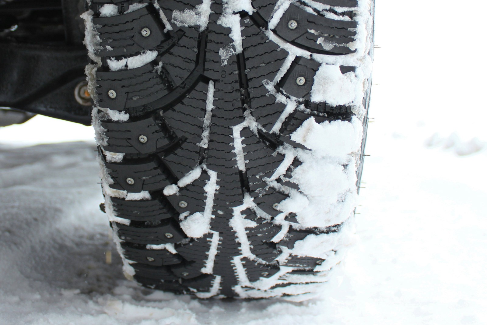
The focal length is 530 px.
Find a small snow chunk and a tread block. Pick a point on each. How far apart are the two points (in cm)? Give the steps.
Small snow chunk: at (336, 86), depth ≈ 40.9 cm
Tread block: at (130, 31), depth ≈ 39.8 cm
Gap across the image ≈ 16.1 cm
Depth gap = 40.9 − 39.8 = 1.1 cm
Total distance = √(gap across the image² + depth gap²) = √(16.1² + 1.1²) = 16.1 cm
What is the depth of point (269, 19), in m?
0.389
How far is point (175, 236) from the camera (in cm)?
47.5
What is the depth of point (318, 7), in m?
0.391
